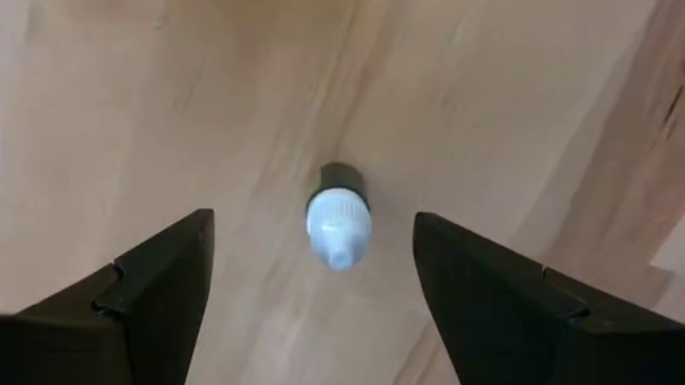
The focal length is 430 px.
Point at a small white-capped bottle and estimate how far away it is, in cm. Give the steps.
Location: (337, 207)
Endpoints: (307, 216), (370, 216)
Apparent size = 370 - 307 = 63 px
True size ≈ 1.7 cm
Distance from the camera = focal length * true size / apparent size = 430 * 1.7 / 63 = 11.6 cm
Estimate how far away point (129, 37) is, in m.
0.136
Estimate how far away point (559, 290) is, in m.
0.067
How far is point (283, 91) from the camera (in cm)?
13.5
